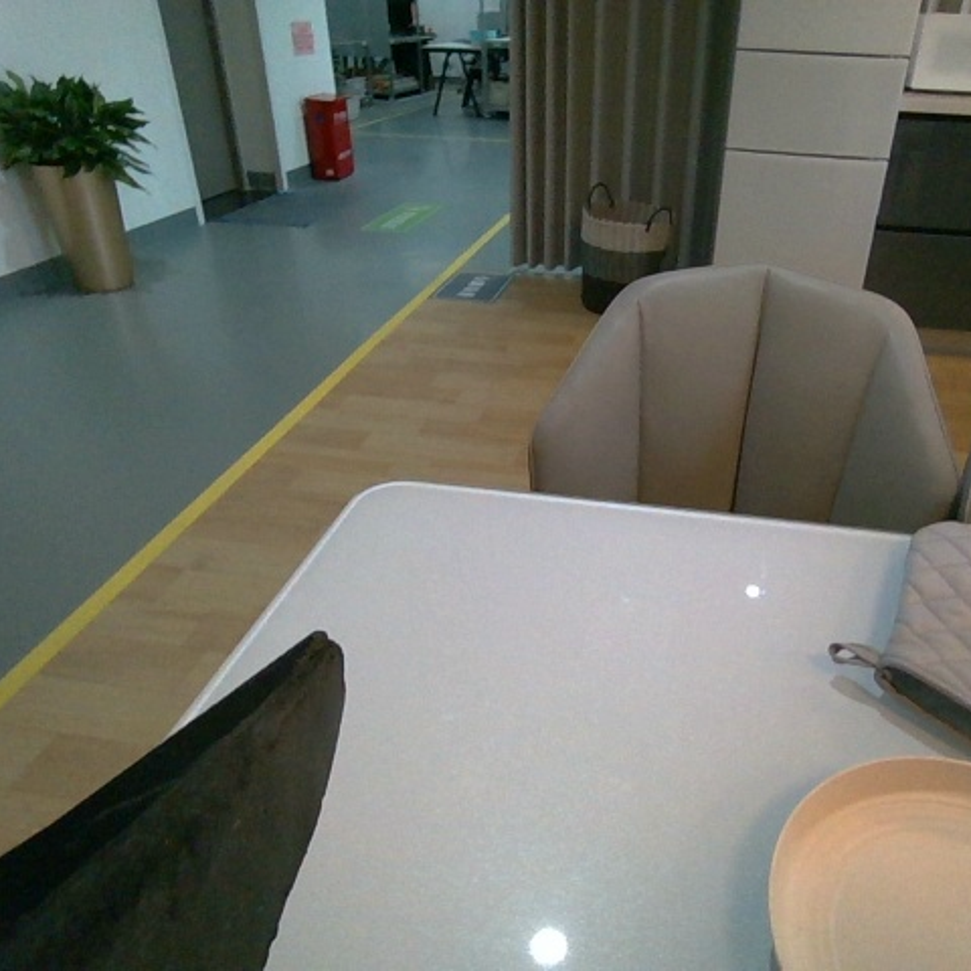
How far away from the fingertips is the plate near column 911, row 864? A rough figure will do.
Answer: about 0.43 meters
